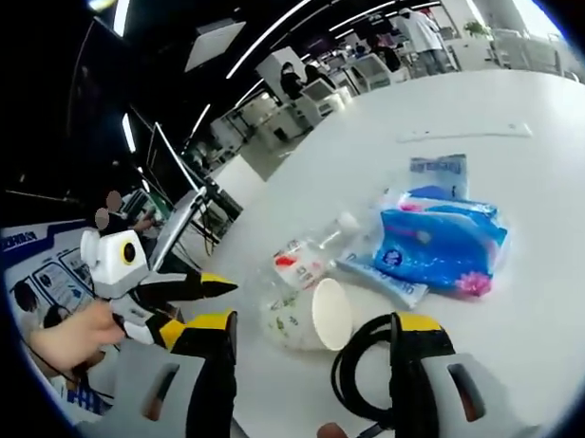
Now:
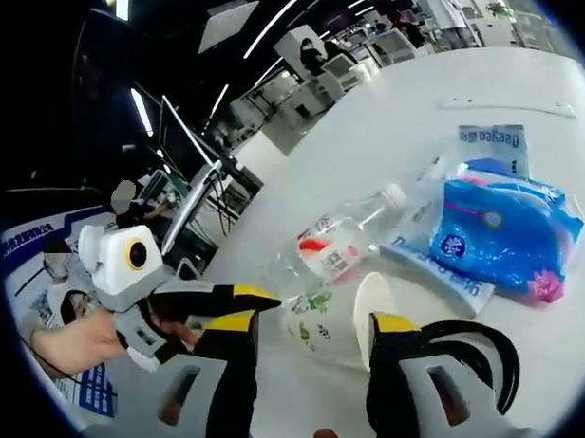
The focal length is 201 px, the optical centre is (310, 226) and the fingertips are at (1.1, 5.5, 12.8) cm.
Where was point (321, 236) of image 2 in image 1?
[291, 254]
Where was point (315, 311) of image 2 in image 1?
[287, 307]
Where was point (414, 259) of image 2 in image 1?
[361, 269]
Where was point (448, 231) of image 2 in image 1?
[388, 247]
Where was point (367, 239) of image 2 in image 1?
[328, 256]
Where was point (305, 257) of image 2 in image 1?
[279, 271]
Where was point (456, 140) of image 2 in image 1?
[407, 171]
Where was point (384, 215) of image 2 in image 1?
[339, 238]
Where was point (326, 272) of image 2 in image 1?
[296, 282]
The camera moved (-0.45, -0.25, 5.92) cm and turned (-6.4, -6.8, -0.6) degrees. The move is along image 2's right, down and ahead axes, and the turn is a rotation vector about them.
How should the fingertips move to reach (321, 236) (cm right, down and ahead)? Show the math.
Match in image 1: (291, 254)
Lens distortion: small
With the camera's turn undone = (291, 254) rotated by (6.4, 6.8, 0.6) degrees = (315, 231)
Disparity in x = 315 - 321 = -6 px, too small to triangulate
Estimated depth ≈ 18.4 cm
Right of the camera = (x - centre x) * depth / focal length = (321 - 310) * 18.4 / 201 = 1.0 cm
Down from the camera = (y - centre y) * depth / focal length = (236 - 226) * 18.4 / 201 = 0.9 cm
From the fingertips = (right, down, depth) - fingertips = (1.0, 0.9, 18.4) - (1.1, 5.5, 12.8) = (-0.1, -4.6, 5.6) cm
Would the fingertips close on that exact spot? no
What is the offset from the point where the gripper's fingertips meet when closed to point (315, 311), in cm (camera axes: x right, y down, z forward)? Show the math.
Match in image 1: (287, 307)
Lens distortion: small
With the camera's turn undone = (287, 307) rotated by (6.4, 6.8, 0.6) degrees = (311, 281)
Disparity in y = 281 - 311 = -30 px
Pixels from centre = 281 - 226 = 55 px
Depth = (focal length * move down - pixels from centre * move ahead) / disparity = (201 * (-0.25) - 55 * 5.92) / (-30) = (-50.25 - 325.6) / (-30) = -375.85 / (-30) = 12.5 cm
Right of the camera ≈ 0.3 cm
Down from the camera ≈ 5.7 cm
From the fingertips = (right, down, depth) - fingertips = (0.3, 5.7, 12.5) - (1.1, 5.5, 12.8) = (-0.8, 0.2, -0.3) cm
Would the fingertips close on that exact spot? yes
